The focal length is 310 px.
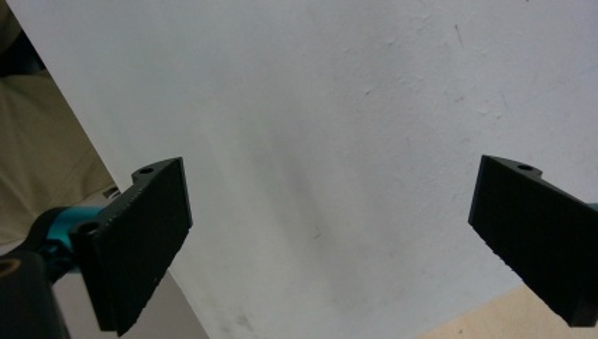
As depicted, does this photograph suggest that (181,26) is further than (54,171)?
No

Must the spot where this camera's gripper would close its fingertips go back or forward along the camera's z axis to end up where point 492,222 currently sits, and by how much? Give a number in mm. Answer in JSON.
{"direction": "back", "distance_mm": 19}

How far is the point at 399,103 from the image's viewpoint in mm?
196

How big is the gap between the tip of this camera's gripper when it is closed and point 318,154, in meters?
0.086

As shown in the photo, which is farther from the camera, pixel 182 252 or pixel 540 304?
pixel 540 304

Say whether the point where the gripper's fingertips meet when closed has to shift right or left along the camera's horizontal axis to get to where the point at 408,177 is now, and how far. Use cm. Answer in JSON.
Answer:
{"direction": "right", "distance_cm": 6.3}

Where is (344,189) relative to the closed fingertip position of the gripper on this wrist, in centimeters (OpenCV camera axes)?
(2.1, 0.7, 8.8)

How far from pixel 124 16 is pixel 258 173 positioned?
122mm

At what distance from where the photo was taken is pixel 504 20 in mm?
194

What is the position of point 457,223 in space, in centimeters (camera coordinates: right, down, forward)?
(10.8, 3.7, 20.8)

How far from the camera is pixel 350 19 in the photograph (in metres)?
0.188

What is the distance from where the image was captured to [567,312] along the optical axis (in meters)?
0.070

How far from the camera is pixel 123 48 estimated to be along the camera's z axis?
0.182 meters

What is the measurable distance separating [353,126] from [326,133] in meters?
0.018

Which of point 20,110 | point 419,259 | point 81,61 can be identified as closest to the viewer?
point 81,61

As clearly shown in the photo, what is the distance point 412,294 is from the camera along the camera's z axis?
0.211m

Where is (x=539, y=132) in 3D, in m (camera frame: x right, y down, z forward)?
(0.162, -0.025, 0.204)

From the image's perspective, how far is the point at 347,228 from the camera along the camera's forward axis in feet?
0.666

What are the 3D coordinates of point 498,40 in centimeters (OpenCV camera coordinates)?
(12.8, -8.3, 19.5)

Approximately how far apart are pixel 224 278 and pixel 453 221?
158 mm

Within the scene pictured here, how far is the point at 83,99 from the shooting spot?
184 mm

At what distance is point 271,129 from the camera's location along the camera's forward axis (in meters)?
0.193

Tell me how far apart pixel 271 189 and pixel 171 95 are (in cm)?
8.5

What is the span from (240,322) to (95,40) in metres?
0.199

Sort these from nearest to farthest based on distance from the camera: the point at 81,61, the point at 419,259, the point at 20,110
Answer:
1. the point at 81,61
2. the point at 419,259
3. the point at 20,110

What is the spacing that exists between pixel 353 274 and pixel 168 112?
159 millimetres
